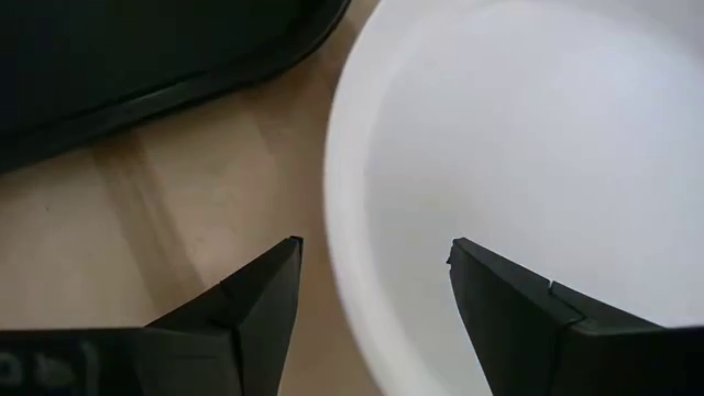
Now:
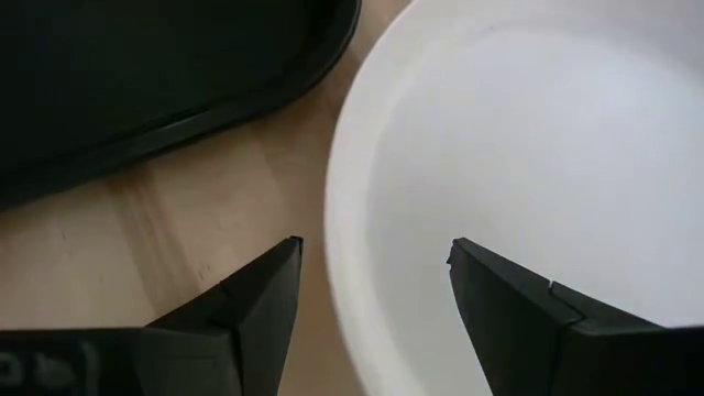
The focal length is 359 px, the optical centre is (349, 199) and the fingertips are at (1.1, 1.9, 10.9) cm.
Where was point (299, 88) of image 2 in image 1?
[288, 60]
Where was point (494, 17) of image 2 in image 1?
out of view
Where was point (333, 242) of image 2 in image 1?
[334, 232]
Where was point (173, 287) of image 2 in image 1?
[169, 268]
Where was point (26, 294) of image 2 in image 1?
[12, 271]
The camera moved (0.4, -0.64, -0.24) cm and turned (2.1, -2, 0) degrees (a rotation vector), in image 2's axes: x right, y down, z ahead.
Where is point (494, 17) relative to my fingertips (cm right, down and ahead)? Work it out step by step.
In image 1: out of view, so can't triangulate
Depth by eye ~ 19.3 cm
Right of the camera ~ 7.9 cm
Down from the camera ~ -9.9 cm
Offset = (right, down, depth) - fingertips = (7.9, -9.9, 19.3) - (1.1, 1.9, 10.9) = (6.8, -11.8, 8.4) cm
Between the fingers? no
